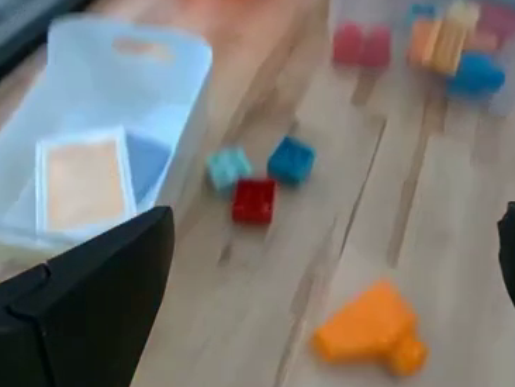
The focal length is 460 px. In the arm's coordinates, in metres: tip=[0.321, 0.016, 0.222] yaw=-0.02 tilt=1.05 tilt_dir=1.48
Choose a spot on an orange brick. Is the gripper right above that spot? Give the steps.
Orange brick: pixel (370, 327)
Where the gripper would land: below the picture
Offset right in the picture ~ 0.064 m
Offset up in the picture ~ 0.042 m
Picture right, in the arm's axes = (cos(yaw), sin(yaw)) = (cos(-0.02), sin(-0.02)) = (1.000, -0.020)
Picture up, in the arm's axes = (-sin(yaw), cos(yaw)) = (0.020, 1.000)
Move = offset right * picture right + offset up * picture up = 0.064 * (1.000, -0.020) + 0.042 * (0.020, 1.000) = (0.065, 0.041) m
Goal = tip + move = (0.321, 0.016) + (0.065, 0.041) = (0.386, 0.057) m
Length of the move = sqrt(0.065**2 + 0.041**2) = 0.077 m
Lined up (within 0.02 m)? 0.077 >= 0.02, so no
